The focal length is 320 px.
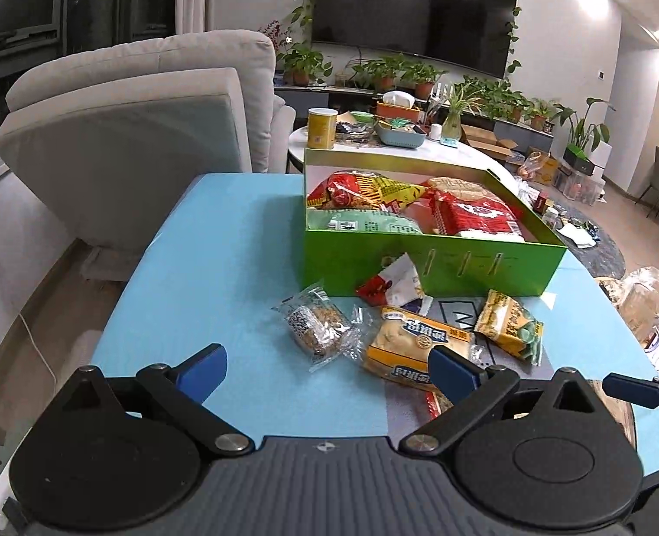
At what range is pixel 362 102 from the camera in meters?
2.184

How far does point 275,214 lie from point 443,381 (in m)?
0.322

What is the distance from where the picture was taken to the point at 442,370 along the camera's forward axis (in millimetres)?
129

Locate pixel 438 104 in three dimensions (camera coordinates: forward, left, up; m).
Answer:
(1.183, -0.455, 0.682)

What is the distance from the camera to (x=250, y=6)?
5.847 ft

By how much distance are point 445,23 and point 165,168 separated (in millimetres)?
2521

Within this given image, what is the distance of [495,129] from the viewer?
226.1cm

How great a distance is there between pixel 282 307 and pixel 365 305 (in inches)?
2.99

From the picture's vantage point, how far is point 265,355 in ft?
0.775

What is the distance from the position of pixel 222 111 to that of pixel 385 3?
2320 mm

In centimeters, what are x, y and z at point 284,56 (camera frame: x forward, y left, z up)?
(199.5, 32.1, 154.2)

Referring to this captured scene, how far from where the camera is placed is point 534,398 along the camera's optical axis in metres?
0.078

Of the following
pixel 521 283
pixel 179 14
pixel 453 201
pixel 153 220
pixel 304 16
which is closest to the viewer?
pixel 521 283

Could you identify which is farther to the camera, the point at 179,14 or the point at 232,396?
the point at 179,14

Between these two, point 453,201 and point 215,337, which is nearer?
point 215,337

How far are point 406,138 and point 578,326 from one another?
2.849ft

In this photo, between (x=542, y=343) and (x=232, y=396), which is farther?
(x=542, y=343)

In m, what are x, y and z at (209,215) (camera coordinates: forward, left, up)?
(0.388, 0.151, 0.066)

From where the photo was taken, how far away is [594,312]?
0.309 meters

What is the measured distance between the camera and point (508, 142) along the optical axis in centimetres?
213.1

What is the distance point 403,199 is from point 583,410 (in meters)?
0.320

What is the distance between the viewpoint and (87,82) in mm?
381

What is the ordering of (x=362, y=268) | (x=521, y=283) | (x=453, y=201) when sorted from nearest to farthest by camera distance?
1. (x=362, y=268)
2. (x=521, y=283)
3. (x=453, y=201)
